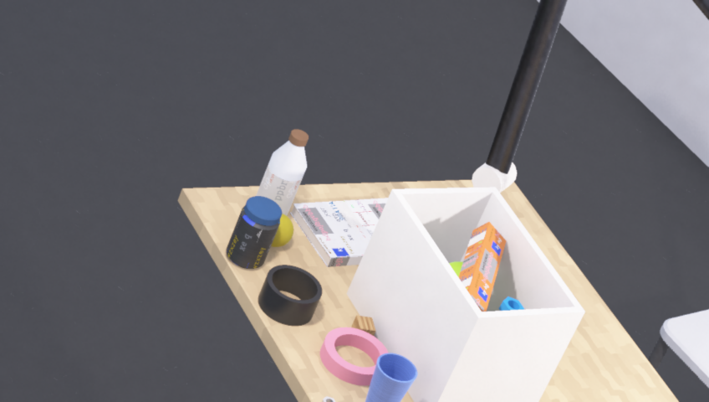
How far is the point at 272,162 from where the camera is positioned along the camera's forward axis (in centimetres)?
376.2

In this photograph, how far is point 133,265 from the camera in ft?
16.96

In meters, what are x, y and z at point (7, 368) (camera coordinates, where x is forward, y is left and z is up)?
(4.759, 0.714, -0.344)

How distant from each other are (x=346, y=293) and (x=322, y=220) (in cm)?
16.2

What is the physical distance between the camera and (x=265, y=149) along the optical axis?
571.2 centimetres

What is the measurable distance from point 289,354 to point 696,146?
3.04 metres

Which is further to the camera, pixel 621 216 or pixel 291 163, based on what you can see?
pixel 621 216

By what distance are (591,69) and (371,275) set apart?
9.882 ft

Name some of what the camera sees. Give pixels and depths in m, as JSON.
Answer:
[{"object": "bottle", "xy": [285, 171], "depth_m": 3.752}]

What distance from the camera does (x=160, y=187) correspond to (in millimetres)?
5439

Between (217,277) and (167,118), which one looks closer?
(217,277)

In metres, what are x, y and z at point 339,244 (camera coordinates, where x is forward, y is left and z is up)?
(3.825, 0.026, -0.071)

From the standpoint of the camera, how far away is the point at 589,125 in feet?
20.80

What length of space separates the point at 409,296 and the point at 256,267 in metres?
0.27

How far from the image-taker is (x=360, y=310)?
3722 millimetres

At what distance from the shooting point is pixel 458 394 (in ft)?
11.64

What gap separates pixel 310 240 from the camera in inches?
151.11

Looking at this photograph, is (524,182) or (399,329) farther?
(524,182)
